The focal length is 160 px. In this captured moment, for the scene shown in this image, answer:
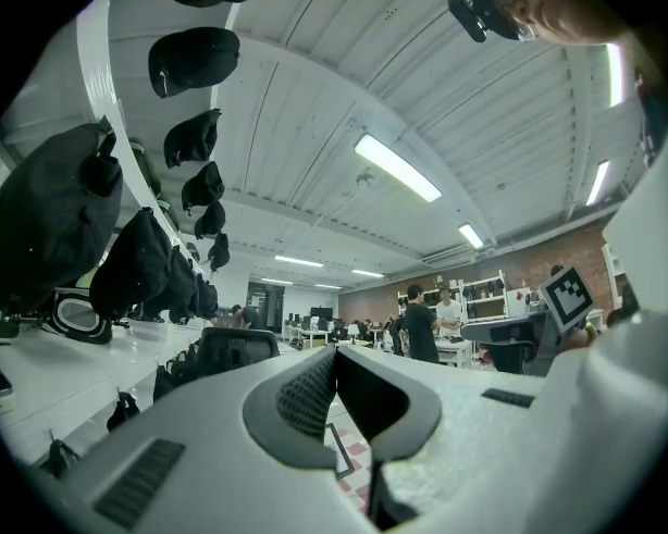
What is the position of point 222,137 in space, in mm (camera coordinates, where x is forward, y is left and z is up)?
(1266, 1185, 1384)

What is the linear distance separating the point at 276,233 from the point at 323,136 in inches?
89.62

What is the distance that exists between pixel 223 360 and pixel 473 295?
4554 mm

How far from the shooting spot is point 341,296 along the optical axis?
5.333m

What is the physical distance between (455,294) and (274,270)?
493.3cm

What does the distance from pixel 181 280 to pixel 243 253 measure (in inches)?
154.05

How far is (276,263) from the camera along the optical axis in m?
4.503

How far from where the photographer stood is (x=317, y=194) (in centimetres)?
224.7

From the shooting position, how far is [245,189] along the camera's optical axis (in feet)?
6.848

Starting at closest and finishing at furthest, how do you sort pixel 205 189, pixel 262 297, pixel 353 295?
pixel 205 189 < pixel 262 297 < pixel 353 295

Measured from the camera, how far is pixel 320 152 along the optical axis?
1.600 m

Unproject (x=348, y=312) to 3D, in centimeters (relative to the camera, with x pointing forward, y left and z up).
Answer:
(510.7, -47.0, -146.0)

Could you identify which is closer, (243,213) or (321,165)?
(321,165)

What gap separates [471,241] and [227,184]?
4.263 m

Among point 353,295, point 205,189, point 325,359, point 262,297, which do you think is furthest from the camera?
point 353,295

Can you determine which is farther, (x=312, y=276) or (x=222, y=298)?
(x=312, y=276)

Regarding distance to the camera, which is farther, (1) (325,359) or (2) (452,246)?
(2) (452,246)

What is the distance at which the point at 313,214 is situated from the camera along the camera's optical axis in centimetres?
271.5

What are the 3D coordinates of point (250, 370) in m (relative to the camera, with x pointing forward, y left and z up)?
(0.064, 0.039, -0.048)

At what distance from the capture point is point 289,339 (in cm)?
464.8

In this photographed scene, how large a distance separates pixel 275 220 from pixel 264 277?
7.256 ft

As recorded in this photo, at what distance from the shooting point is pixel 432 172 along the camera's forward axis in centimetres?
155.9

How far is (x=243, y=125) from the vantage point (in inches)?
47.04
